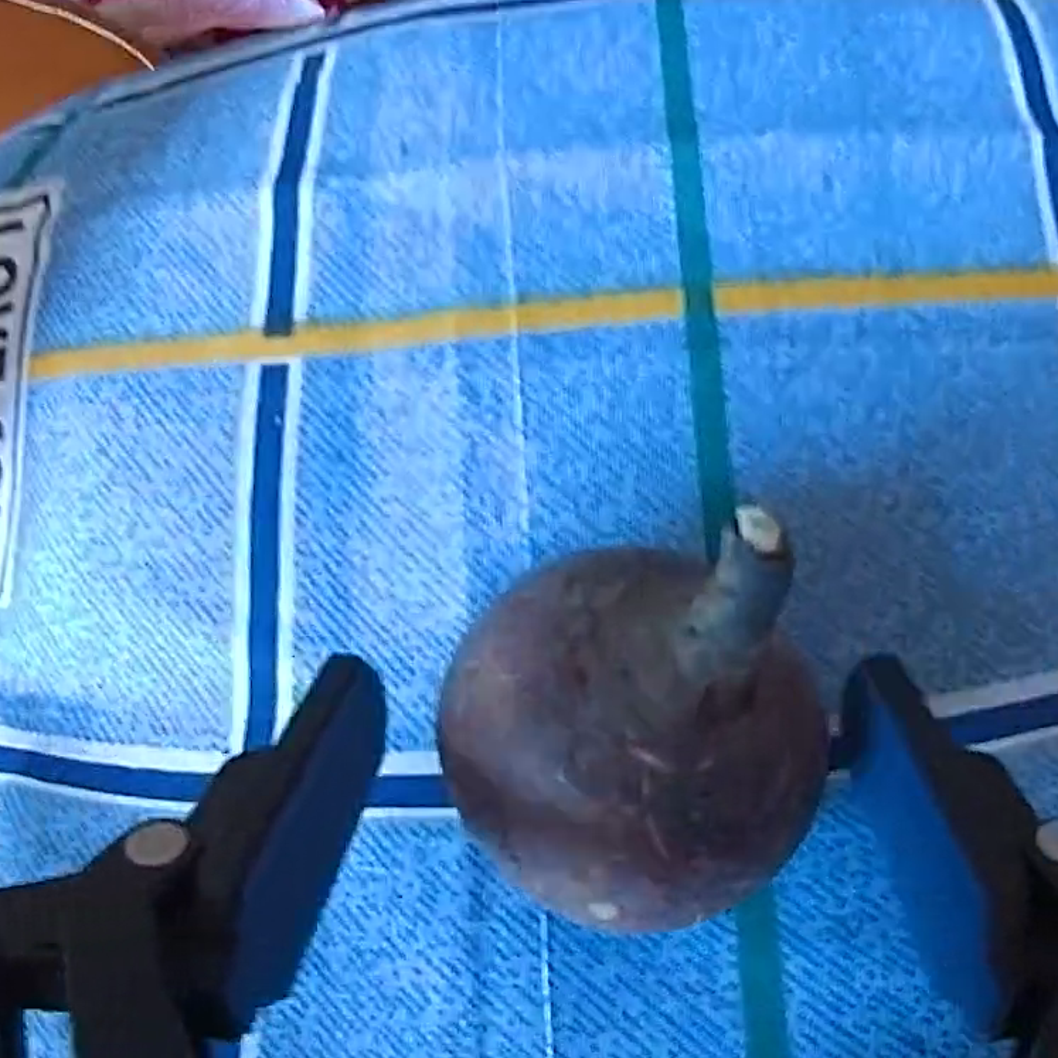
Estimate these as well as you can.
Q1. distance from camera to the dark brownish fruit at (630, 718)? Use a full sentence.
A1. Looking through the camera, the dark brownish fruit at (630, 718) is about 0.087 metres away.

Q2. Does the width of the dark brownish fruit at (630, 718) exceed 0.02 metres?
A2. Yes

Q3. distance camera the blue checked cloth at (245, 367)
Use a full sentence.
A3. The depth at the blue checked cloth at (245, 367) is 0.152 metres.

